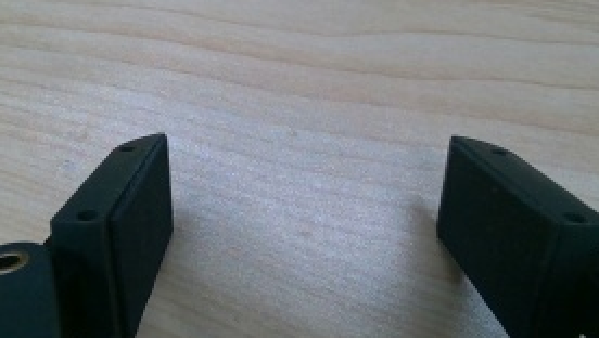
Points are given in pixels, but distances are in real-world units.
measured distance pixel (248,122) to pixel (341,261) = 4.1 centimeters
range pixel (72,235) to pixel (252,213) = 5.0 centimeters
pixel (322,137) depth from viewpoint = 11.7 centimeters
estimated depth of pixel (530,3) = 14.2 centimeters
pixel (72,235) compared to pixel (248,122), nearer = pixel (72,235)
pixel (341,261) camera depth = 10.3 centimeters
